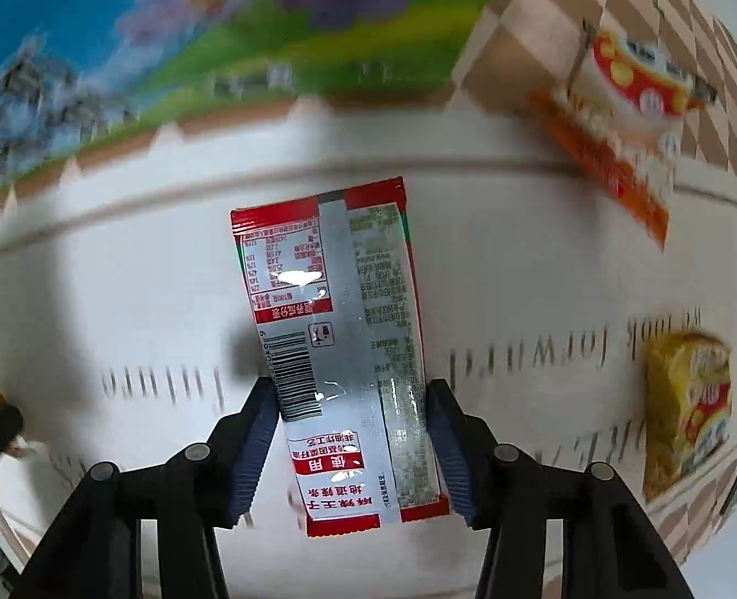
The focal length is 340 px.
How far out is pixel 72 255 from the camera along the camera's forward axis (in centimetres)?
11.2

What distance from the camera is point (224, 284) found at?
0.387ft

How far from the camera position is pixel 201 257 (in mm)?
117

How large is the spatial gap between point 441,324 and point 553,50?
0.12 metres

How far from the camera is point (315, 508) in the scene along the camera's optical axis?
11.5 centimetres

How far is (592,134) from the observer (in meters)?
0.11

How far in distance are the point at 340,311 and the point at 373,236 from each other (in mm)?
26

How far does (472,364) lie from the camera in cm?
12.4

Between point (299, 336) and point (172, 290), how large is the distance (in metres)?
0.06

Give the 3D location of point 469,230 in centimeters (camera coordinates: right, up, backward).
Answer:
(3.8, 2.6, -12.1)

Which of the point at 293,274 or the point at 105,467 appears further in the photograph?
the point at 293,274

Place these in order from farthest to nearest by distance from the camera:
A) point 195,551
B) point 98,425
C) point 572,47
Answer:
point 98,425, point 572,47, point 195,551

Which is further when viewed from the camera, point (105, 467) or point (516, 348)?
point (516, 348)

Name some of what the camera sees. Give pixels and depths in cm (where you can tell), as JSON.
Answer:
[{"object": "yellow pouch", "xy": [685, 416]}, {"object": "orange pouch", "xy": [624, 129]}, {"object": "red packet", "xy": [337, 339], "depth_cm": 11.0}]

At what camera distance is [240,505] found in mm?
64

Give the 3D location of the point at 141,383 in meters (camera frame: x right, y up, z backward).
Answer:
(-0.096, -0.036, -0.119)

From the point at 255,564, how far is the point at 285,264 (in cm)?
15.0

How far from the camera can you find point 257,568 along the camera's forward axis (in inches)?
5.01
